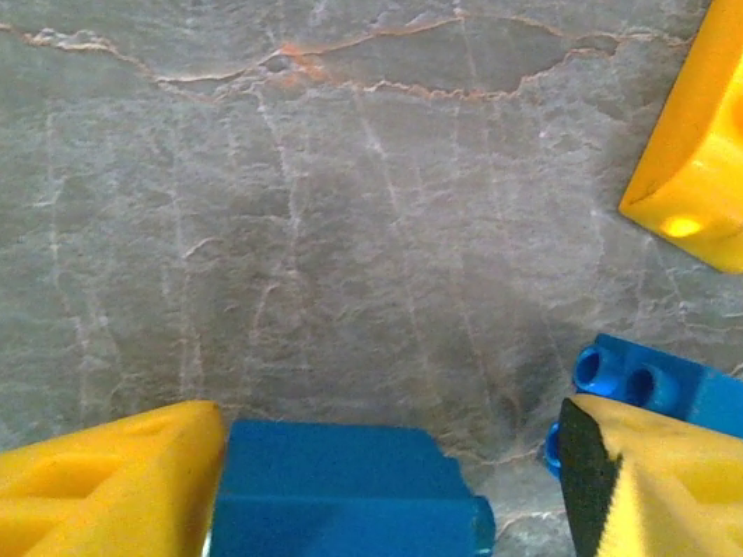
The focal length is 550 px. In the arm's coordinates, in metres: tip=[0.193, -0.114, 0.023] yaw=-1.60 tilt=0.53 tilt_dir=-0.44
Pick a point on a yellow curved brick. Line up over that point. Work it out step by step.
Yellow curved brick: pixel (732, 182)
Where the gripper would land: (386, 426)
Error right in the picture ≈ 0.069 m
Error up in the picture ≈ 0.042 m
Picture right, in the arm's axes = (cos(yaw), sin(yaw)) = (cos(-1.60), sin(-1.60)) = (-0.029, -1.000)
Picture up, in the arm's axes = (-sin(yaw), cos(yaw)) = (1.000, -0.029)
Move = error right · picture right + error up · picture up = 0.069 · (-0.029, -1.000) + 0.042 · (1.000, -0.029) = (0.040, -0.070) m
Target = tip + move = (0.193, -0.114) + (0.040, -0.070) = (0.233, -0.184) m
Length of the move = √(0.040² + (-0.070)²) = 0.081 m
Lined up already (within 0.02 m)? 0.081 ≥ 0.02, so no
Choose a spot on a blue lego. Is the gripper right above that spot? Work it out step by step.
Blue lego: pixel (307, 490)
Where the gripper would land: (386, 426)
Error right in the picture ≈ -0.015 m
Error up in the picture ≈ -0.002 m
Picture right, in the arm's axes = (cos(yaw), sin(yaw)) = (cos(-1.60), sin(-1.60)) = (-0.029, -1.000)
Picture up, in the arm's axes = (-sin(yaw), cos(yaw)) = (1.000, -0.029)
Move = error right · picture right + error up · picture up = -0.015 · (-0.029, -1.000) + (-0.002) · (1.000, -0.029) = (-0.002, 0.015) m
Target = tip + move = (0.193, -0.114) + (-0.002, 0.015) = (0.191, -0.099) m
Length of the move = √((-0.002)² + 0.015²) = 0.015 m
Lined up (within 0.02 m)? 0.015 < 0.02, so yes
